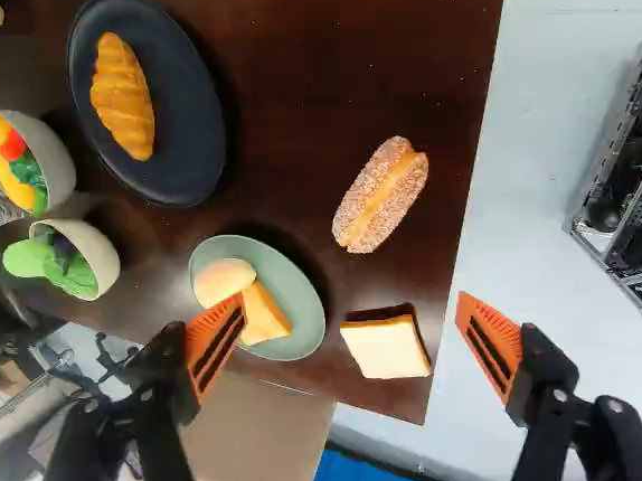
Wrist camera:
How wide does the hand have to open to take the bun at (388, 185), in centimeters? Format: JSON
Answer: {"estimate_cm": 5.7}
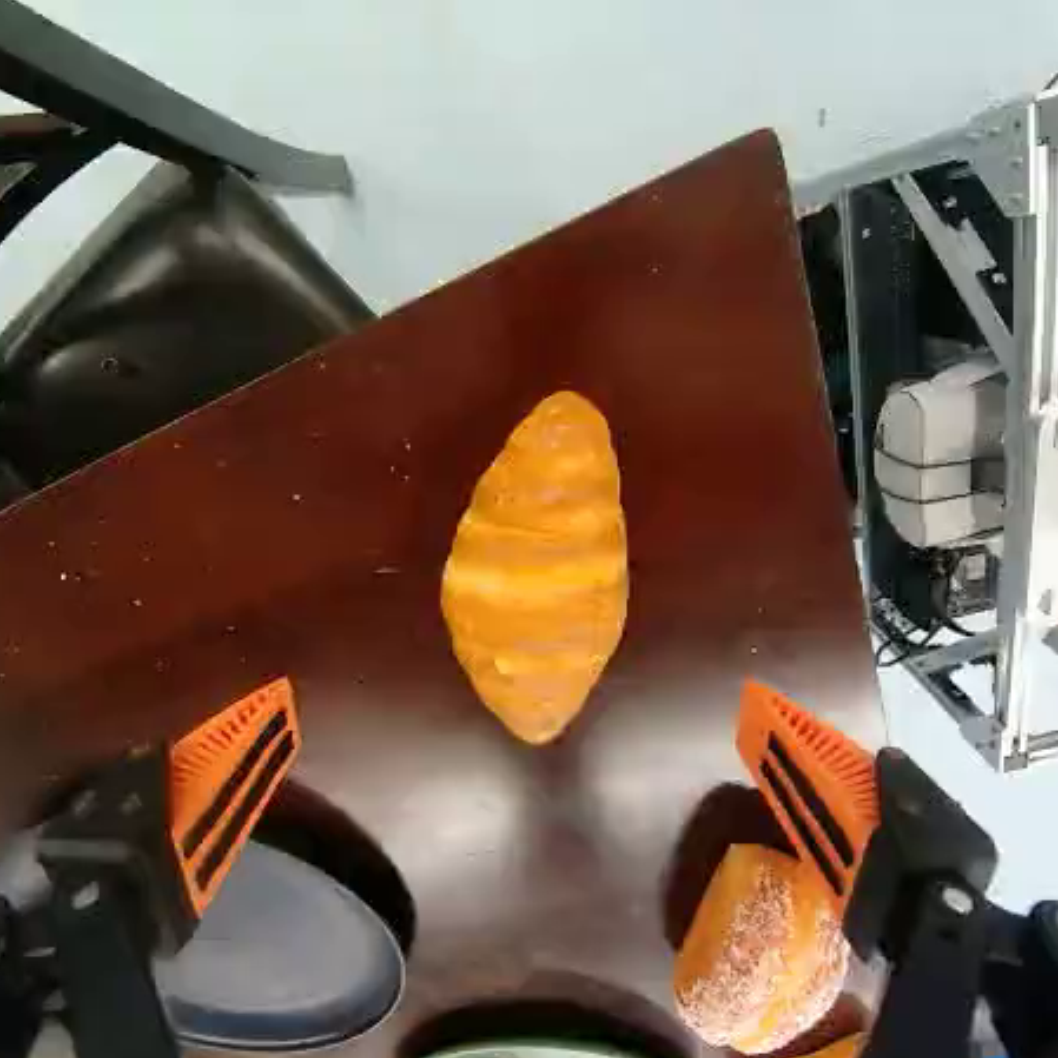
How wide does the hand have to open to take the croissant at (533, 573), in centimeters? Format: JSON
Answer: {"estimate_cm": 6.1}
